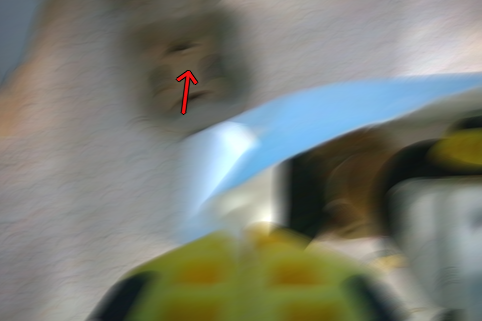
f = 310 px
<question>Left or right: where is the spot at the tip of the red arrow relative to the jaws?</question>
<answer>Left.</answer>
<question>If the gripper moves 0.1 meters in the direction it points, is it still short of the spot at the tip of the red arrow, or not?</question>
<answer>Yep</answer>
